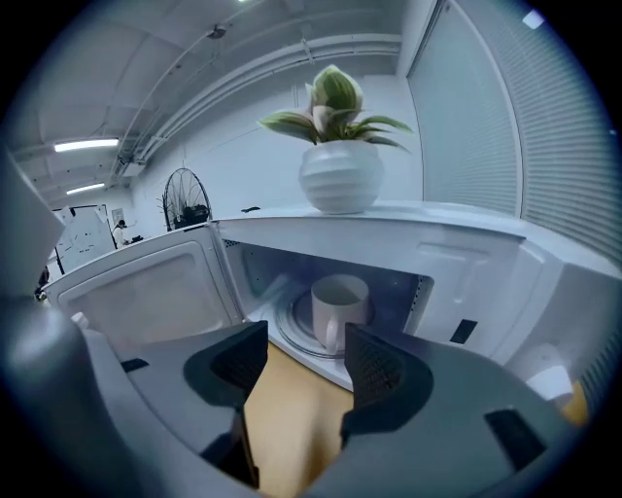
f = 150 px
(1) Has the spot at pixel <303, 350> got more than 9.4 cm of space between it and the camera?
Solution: yes
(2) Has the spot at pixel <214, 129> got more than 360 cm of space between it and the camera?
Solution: no
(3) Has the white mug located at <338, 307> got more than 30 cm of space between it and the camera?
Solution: no
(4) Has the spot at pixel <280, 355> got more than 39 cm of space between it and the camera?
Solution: no
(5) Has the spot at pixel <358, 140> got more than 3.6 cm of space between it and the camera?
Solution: yes
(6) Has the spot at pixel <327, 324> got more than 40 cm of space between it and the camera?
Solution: no
